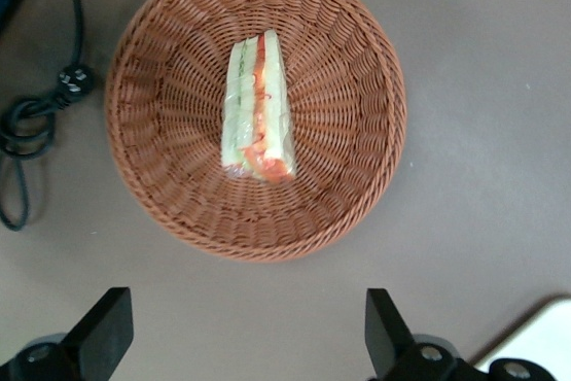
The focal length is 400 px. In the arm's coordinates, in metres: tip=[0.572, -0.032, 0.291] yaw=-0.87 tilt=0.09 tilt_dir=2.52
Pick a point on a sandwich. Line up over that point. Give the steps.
Sandwich: pixel (255, 109)
Where the gripper would land: (292, 164)
Offset right in the image: about -0.024 m
Offset up in the image: about 0.066 m
Image right, in the arm's axes = (cos(yaw), sin(yaw)) = (cos(-0.87), sin(-0.87)) = (0.645, -0.764)
Image up, in the arm's axes = (-sin(yaw), cos(yaw)) = (0.764, 0.645)
Move = offset right * image right + offset up * image up = -0.024 * (0.645, -0.764) + 0.066 * (0.764, 0.645) = (0.035, 0.061) m
New position = tip + move = (0.572, -0.032) + (0.035, 0.061) = (0.607, 0.029) m
Distance to move = sqrt(0.035^2 + 0.061^2) = 0.070 m
Lined up before the move (within 0.02 m)? 0.070 >= 0.02, so no
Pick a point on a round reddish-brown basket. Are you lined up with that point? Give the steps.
Round reddish-brown basket: pixel (162, 192)
Where the gripper would land: (292, 164)
Offset right in the image: about -0.136 m
Offset up in the image: about -0.024 m
Image right, in the arm's axes = (cos(yaw), sin(yaw)) = (cos(-0.87), sin(-0.87)) = (0.645, -0.764)
Image up, in the arm's axes = (-sin(yaw), cos(yaw)) = (0.764, 0.645)
Move = offset right * image right + offset up * image up = -0.136 * (0.645, -0.764) + (-0.024) * (0.764, 0.645) = (-0.106, 0.088) m
New position = tip + move = (0.572, -0.032) + (-0.106, 0.088) = (0.466, 0.056) m
Distance to move = sqrt((-0.106)^2 + 0.088^2) = 0.138 m
Lined up (within 0.02 m)? 0.138 >= 0.02, so no
